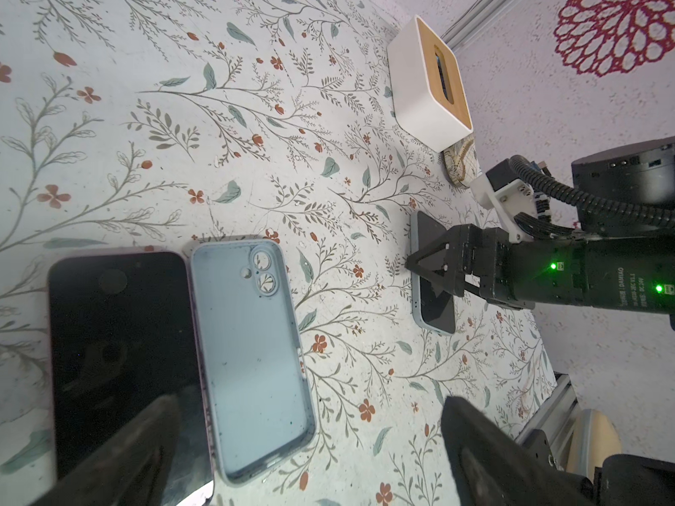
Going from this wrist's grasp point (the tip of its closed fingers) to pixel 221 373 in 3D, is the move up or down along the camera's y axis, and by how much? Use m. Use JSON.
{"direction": "down", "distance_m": 0.028}

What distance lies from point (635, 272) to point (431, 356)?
0.188 m

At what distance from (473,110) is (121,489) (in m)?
0.843

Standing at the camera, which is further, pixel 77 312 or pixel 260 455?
pixel 260 455

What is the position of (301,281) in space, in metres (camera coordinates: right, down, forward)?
(-0.035, 0.024, 0.255)

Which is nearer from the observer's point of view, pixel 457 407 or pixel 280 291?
pixel 457 407

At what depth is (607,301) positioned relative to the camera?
0.245 metres

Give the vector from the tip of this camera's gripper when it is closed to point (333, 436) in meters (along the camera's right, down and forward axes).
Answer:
(0.006, 0.091, 0.140)

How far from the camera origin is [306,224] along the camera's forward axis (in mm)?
278

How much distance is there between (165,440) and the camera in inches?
3.20

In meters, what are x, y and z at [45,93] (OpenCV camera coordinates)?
(-0.188, -0.097, 0.164)

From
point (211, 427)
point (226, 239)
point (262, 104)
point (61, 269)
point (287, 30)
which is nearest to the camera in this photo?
point (61, 269)

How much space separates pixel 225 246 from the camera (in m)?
0.213

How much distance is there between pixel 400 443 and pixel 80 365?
26.5 cm

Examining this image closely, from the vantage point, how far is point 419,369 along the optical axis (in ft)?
1.070

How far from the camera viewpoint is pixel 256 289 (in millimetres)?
222

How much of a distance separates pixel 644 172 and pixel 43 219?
378 millimetres

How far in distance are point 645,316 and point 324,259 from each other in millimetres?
598

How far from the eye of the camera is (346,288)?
28.8 centimetres

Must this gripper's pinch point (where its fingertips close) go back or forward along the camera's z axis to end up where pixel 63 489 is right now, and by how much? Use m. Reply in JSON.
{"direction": "back", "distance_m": 0.040}

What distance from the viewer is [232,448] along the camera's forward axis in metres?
0.182

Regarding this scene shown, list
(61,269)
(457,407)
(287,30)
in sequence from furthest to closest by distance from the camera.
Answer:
(287,30) → (61,269) → (457,407)

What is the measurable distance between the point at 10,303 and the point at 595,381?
820 mm

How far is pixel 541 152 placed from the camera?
2.059 ft

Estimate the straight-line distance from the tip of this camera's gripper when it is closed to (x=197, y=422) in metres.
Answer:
0.116

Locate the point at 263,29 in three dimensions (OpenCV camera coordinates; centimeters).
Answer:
(-8.6, -24.0, 31.7)
